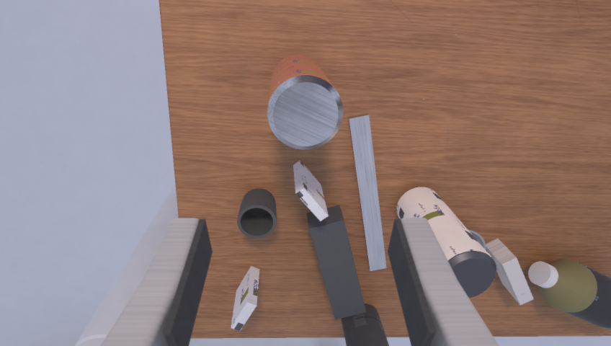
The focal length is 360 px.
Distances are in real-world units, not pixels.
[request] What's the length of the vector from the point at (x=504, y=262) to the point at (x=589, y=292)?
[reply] 108 mm
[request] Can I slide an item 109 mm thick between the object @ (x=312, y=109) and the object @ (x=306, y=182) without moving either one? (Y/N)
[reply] N
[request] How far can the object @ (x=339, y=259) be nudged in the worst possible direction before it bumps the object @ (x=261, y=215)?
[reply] 37 mm
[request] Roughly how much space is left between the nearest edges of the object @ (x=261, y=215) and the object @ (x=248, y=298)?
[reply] 71 mm
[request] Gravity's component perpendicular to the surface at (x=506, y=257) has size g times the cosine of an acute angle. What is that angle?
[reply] 89°
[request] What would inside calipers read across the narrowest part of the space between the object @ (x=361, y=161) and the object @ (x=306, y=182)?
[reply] 42 mm
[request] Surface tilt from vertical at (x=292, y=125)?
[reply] 90°
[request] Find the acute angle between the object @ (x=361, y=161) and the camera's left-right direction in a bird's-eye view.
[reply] 79°
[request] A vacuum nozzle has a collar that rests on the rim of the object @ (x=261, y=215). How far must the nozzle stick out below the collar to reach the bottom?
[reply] 39 mm
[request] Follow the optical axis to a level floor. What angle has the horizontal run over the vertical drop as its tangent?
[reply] 25°
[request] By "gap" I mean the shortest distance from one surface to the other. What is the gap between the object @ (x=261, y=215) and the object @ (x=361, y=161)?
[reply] 98 mm
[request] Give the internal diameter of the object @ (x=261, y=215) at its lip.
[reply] 35 mm
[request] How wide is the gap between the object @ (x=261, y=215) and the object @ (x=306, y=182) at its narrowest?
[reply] 41 mm
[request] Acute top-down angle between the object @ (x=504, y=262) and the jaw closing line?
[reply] 59°
